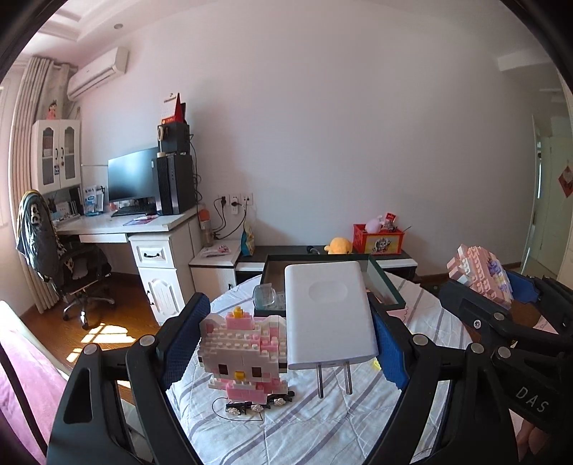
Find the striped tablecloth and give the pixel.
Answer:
[287,429]

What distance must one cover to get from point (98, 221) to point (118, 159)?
512 mm

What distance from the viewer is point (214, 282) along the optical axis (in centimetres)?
132.1

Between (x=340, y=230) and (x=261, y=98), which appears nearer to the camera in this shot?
(x=261, y=98)

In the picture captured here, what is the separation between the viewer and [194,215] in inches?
55.58

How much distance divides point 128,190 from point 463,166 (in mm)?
2842

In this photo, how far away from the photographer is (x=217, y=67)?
4.111 ft

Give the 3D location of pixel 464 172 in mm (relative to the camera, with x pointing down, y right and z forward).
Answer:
(-577, 1656, 1429)

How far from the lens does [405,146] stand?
1407mm

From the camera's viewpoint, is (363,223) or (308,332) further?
(363,223)

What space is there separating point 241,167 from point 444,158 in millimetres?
1671

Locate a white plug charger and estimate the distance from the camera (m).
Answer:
(330,315), 0.090 m

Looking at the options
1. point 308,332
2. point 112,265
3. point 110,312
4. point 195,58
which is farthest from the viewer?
point 112,265

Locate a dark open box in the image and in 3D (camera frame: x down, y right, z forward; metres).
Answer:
(380, 279), at (0.105, 0.236, 0.485)

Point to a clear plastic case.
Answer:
(265, 297)

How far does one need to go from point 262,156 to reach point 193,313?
4.904ft

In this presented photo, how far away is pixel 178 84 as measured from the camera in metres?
1.290

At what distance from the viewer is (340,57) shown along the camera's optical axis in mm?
1216

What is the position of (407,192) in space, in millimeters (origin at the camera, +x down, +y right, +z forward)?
(-341, 981, 1509)

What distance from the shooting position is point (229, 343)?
84 mm

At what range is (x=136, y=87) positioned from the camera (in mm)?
1271
